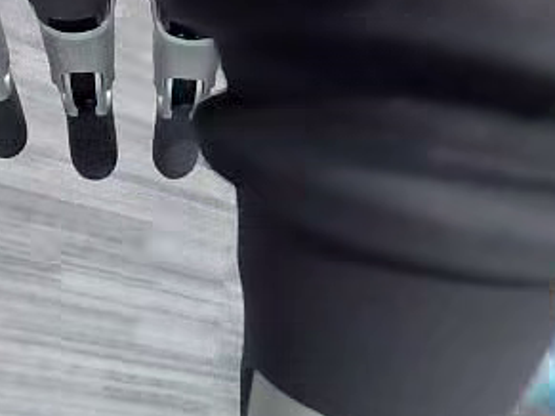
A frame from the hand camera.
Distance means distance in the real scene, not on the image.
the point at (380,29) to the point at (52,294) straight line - 54.9 cm
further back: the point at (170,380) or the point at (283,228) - the point at (170,380)
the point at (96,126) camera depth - 16.6 cm
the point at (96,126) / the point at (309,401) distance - 11.7 cm
